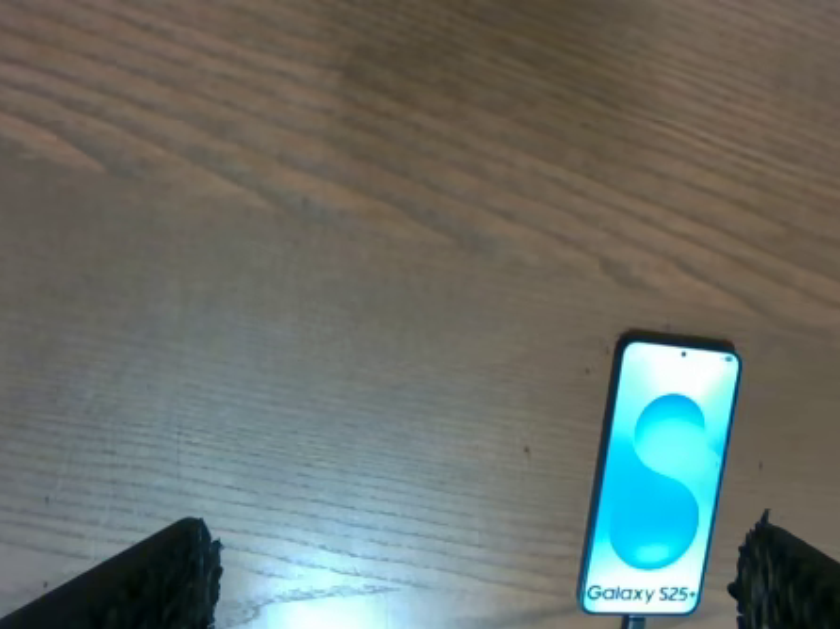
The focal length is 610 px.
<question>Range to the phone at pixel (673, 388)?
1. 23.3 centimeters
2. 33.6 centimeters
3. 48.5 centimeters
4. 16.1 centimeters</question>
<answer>2. 33.6 centimeters</answer>
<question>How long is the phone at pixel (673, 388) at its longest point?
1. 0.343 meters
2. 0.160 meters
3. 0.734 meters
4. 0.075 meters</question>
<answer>2. 0.160 meters</answer>
